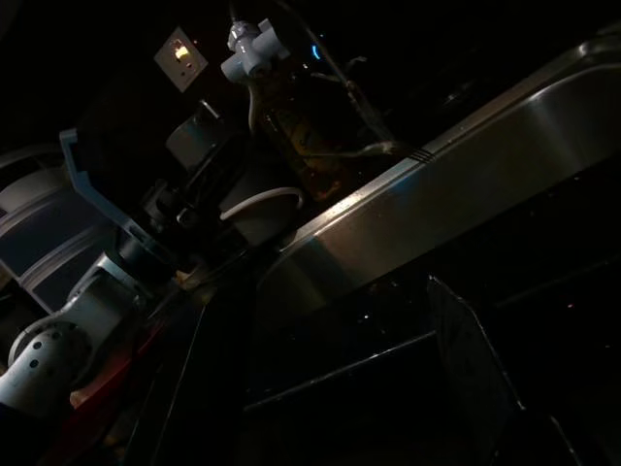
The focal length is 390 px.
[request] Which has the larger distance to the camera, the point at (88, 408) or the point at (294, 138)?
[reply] Comparing how far the point at (88, 408) and the point at (294, 138) are from the camera, the farther is the point at (294, 138).
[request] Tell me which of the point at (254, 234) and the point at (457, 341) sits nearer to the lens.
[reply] In this photo, of the point at (254, 234) and the point at (457, 341), the one closer to the camera is the point at (457, 341).
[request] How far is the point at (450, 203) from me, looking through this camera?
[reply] In this image, the depth of the point at (450, 203) is roughly 554 mm.
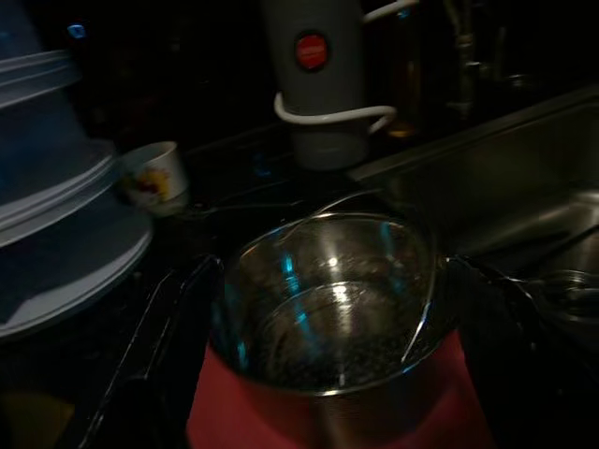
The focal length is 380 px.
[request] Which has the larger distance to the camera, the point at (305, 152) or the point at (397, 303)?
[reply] Comparing how far the point at (305, 152) and the point at (397, 303) are from the camera, the farther is the point at (305, 152).
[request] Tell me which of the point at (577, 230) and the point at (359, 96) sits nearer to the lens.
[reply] In this photo, of the point at (577, 230) and the point at (359, 96), the one closer to the camera is the point at (359, 96).
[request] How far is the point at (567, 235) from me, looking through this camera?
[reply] In this image, the depth of the point at (567, 235) is roughly 623 mm.
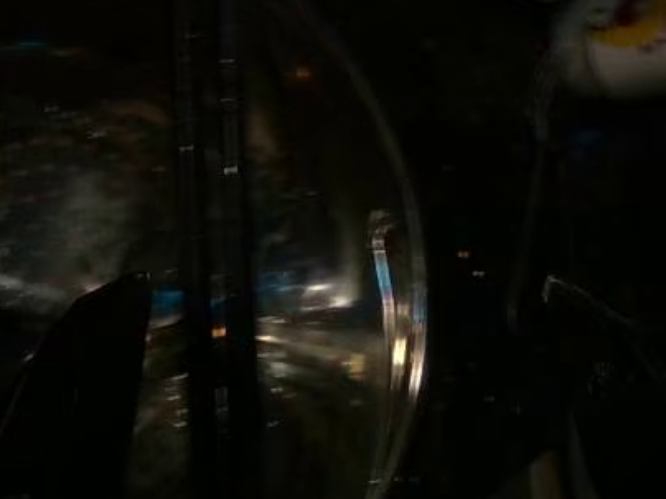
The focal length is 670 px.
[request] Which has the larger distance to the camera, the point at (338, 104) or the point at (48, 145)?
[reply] Comparing how far the point at (338, 104) and the point at (48, 145) are from the camera, the farther is the point at (338, 104).
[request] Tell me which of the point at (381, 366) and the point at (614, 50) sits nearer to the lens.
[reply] In this photo, of the point at (381, 366) and the point at (614, 50), the one closer to the camera is the point at (381, 366).
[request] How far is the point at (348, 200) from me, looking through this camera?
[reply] In this image, the depth of the point at (348, 200) is roughly 213 mm.
